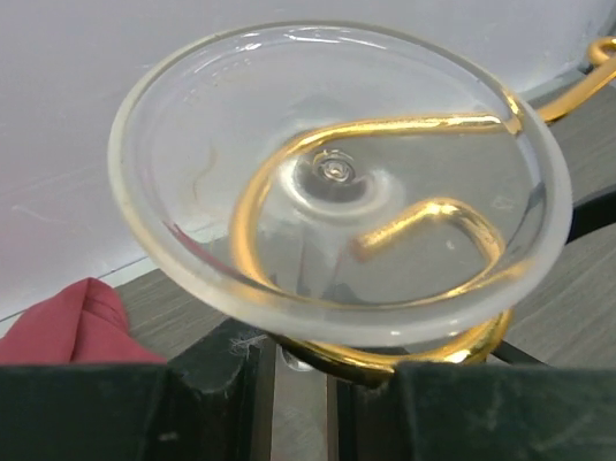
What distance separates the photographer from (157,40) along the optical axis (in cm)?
27.7

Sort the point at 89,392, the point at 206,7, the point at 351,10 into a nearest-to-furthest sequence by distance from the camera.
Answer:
the point at 89,392, the point at 206,7, the point at 351,10

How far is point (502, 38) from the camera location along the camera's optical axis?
0.493 meters

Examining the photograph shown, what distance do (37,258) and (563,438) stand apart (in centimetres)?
36.9

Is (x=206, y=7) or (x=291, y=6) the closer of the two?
(x=206, y=7)

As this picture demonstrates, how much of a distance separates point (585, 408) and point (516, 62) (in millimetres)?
600

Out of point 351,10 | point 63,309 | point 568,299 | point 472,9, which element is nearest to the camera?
point 63,309

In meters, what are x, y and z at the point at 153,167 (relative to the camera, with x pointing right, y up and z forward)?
(-0.024, 0.010, 0.071)

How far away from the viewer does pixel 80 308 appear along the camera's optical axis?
1.042 feet

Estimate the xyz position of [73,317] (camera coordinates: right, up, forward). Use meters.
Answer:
(-0.164, -0.061, 0.310)

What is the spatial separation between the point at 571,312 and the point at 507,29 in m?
0.306

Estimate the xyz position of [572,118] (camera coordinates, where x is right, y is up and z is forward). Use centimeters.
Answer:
(32.0, 13.5, 54.6)

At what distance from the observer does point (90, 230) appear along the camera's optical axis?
0.341 m

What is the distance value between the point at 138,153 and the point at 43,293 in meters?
0.339

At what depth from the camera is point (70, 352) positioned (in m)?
0.293

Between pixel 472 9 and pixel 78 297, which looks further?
pixel 472 9

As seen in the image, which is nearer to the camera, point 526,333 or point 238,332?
point 238,332

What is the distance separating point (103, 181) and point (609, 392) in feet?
1.103

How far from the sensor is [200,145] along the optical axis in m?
0.075

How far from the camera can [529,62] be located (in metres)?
0.563

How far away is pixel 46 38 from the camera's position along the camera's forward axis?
0.241 metres

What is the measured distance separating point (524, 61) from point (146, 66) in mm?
465

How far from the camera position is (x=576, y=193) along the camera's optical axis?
1.512 ft
